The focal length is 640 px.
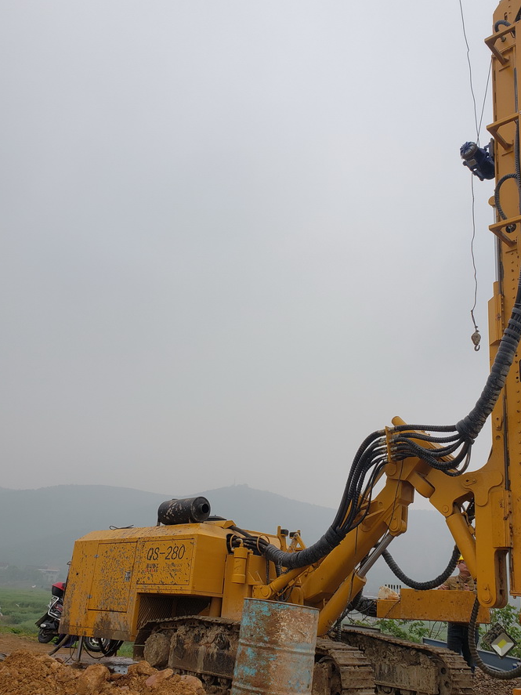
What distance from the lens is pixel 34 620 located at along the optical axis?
25018 millimetres

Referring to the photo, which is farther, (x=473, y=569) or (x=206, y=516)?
(x=206, y=516)

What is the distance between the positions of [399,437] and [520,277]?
7.23 ft

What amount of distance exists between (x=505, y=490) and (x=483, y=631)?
886 cm

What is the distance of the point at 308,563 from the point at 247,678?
2.78 meters

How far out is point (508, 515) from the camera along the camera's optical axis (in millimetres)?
6143

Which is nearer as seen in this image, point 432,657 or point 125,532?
point 432,657

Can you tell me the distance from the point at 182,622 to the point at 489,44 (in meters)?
8.39

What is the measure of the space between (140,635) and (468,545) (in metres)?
5.11

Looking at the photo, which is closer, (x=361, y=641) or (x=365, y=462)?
(x=365, y=462)

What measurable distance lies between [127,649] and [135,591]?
9.27 metres

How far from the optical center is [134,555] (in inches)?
381

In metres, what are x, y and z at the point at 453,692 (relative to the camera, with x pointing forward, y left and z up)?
(7.98, -2.44, -4.37)

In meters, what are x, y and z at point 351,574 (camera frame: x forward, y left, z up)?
(8.09, -1.16, -2.90)

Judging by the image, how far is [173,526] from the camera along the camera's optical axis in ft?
32.0

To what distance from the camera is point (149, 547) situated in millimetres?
9429

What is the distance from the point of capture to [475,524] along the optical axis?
6426 millimetres

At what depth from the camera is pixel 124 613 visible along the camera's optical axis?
31.1 ft

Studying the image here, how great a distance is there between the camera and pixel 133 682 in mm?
4845

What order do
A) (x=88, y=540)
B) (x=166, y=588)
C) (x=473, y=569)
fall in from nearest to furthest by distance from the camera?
(x=473, y=569), (x=166, y=588), (x=88, y=540)

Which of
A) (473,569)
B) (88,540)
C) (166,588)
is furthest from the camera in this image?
(88,540)

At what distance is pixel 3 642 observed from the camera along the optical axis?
13.4m

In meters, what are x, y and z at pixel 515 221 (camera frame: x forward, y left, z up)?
(6.55, -2.65, 1.31)
